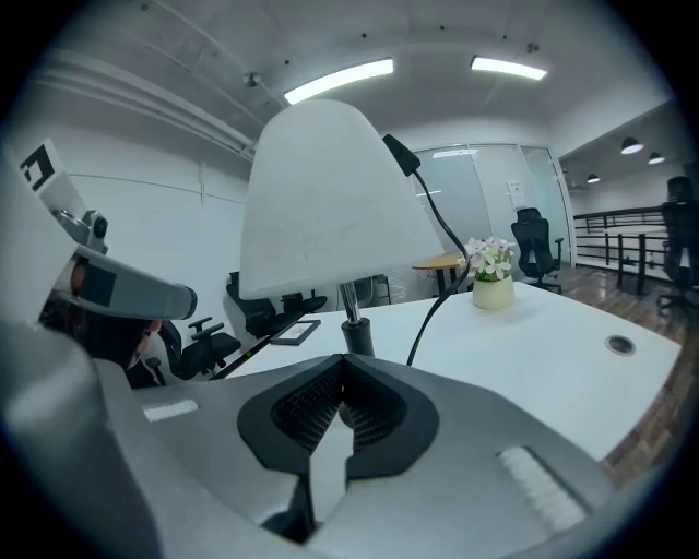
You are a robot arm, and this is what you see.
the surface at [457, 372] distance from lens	21.0 cm
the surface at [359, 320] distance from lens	18.3 cm
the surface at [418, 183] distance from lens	207.8 cm
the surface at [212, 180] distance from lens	156.5 cm
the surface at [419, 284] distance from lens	227.7 cm
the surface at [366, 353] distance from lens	18.0 cm
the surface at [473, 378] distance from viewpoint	18.7 cm
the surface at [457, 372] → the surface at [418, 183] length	252.7 cm
